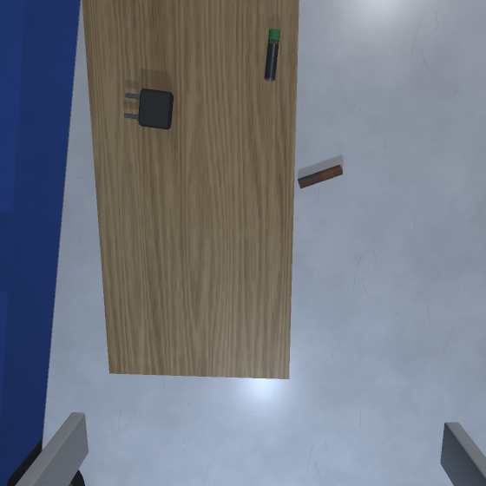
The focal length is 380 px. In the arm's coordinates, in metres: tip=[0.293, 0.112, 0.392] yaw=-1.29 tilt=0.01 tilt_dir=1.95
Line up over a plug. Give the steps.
Plug: pixel (153, 108)
Going straight down, the gripper lands at: (264, 228)
Error right in the picture: about -0.107 m
Error up in the picture: about 0.119 m
Picture right, in the arm's axes = (cos(yaw), sin(yaw)) = (cos(-1.29), sin(-1.29)) = (0.277, -0.961)
Picture up, in the arm's axes = (-sin(yaw), cos(yaw)) = (0.961, 0.277)
Move = error right * picture right + error up * picture up = -0.107 * (0.277, -0.961) + 0.119 * (0.961, 0.277) = (0.085, 0.136) m
Target = tip + move = (0.293, 0.112) + (0.085, 0.136) = (0.378, 0.248) m
Length of the move = sqrt(0.085^2 + 0.136^2) = 0.160 m
Lined up already (within 0.02 m)? 0.160 >= 0.02, so no
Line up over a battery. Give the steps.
Battery: pixel (320, 176)
Going straight down, the gripper lands at: (264, 228)
Error right in the picture: about 0.056 m
Error up in the picture: about 0.054 m
Picture right, in the arm's axes = (cos(yaw), sin(yaw)) = (cos(-1.29), sin(-1.29)) = (0.277, -0.961)
Picture up, in the arm's axes = (-sin(yaw), cos(yaw)) = (0.961, 0.277)
Move = error right * picture right + error up * picture up = 0.056 * (0.277, -0.961) + 0.054 * (0.961, 0.277) = (0.067, -0.039) m
Target = tip + move = (0.293, 0.112) + (0.067, -0.039) = (0.360, 0.073) m
Length of the move = sqrt(0.067^2 + (-0.039)^2) = 0.078 m
Lined up already (within 0.02 m)? 0.078 >= 0.02, so no
